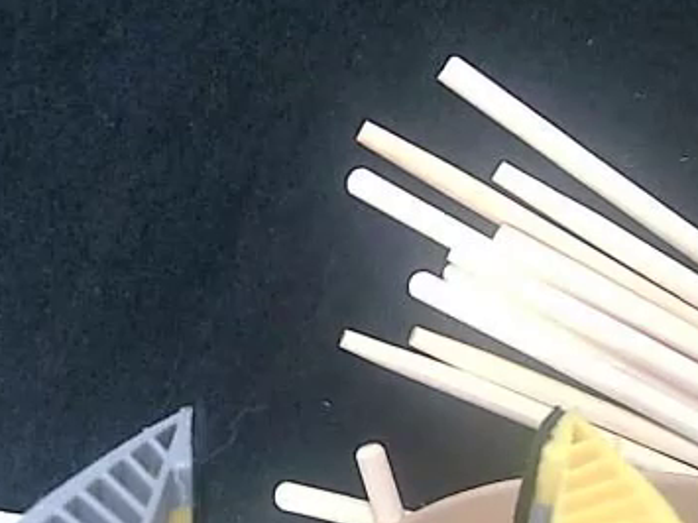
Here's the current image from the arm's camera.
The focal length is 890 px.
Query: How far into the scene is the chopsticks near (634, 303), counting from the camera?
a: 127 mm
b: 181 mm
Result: b
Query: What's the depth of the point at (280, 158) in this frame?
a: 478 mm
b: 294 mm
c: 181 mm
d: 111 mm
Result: c
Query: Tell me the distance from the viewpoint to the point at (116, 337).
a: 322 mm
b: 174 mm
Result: b
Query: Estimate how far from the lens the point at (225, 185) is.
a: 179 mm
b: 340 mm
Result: a
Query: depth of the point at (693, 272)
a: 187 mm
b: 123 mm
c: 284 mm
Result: a
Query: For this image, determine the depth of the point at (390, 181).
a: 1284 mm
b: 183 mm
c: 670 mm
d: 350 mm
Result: b
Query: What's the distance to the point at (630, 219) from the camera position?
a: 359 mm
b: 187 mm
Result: b
